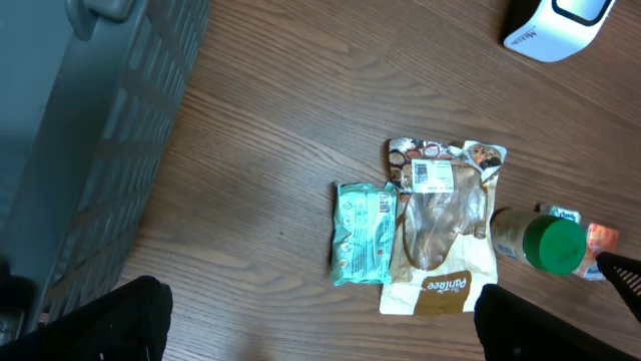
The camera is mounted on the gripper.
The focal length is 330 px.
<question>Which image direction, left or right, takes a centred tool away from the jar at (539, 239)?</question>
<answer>left</answer>
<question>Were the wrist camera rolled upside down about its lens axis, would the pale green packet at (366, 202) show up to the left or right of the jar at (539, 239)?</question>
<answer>right</answer>
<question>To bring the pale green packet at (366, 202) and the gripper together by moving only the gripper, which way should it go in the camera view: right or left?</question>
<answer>right</answer>
